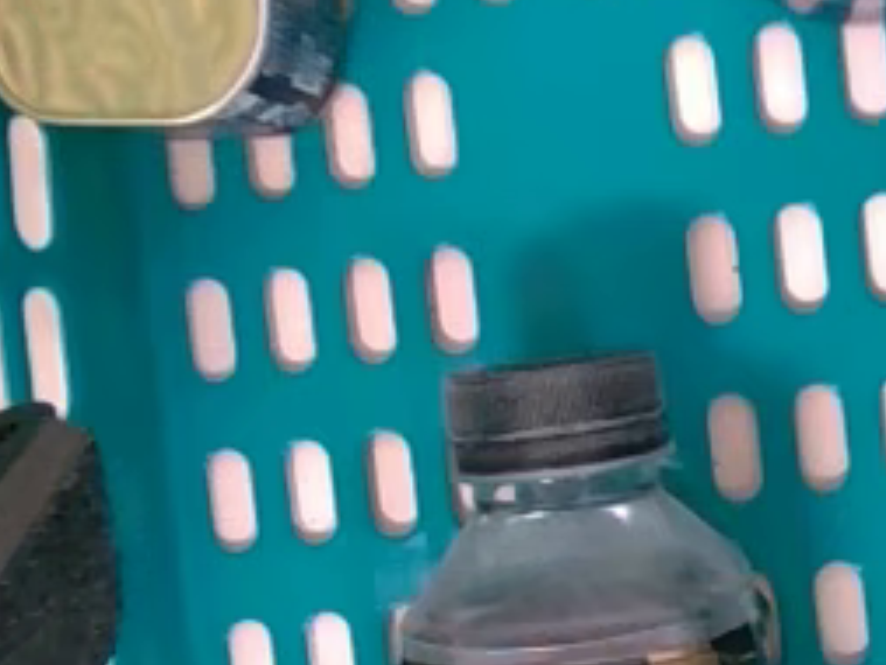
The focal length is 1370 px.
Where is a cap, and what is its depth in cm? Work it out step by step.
Pixel: (593, 411)
Edges: (450, 428), (662, 402)
Apparent span = √((662 − 450)² + (428 − 402)²) = 214 px
True span ≈ 3.8 cm
Distance from the camera = focal length × true span ÷ apparent span = 1370 × 3.8 ÷ 214 = 24.3 cm
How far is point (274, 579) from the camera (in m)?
0.30
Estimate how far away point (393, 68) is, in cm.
28.9
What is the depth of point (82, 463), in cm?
11.1
